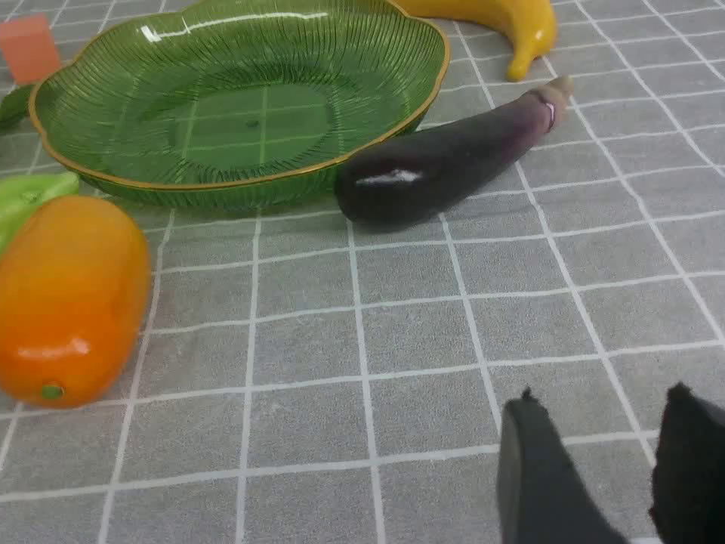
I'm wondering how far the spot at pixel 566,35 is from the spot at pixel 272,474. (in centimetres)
Approx. 38.6 cm

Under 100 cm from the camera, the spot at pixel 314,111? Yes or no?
Yes

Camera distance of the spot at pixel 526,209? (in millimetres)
Approx. 352 mm

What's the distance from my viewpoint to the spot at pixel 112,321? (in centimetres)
Approx. 26.8 cm

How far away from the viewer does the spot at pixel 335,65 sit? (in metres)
Approx. 0.479 m

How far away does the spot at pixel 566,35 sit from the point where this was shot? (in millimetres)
Approx. 493 mm

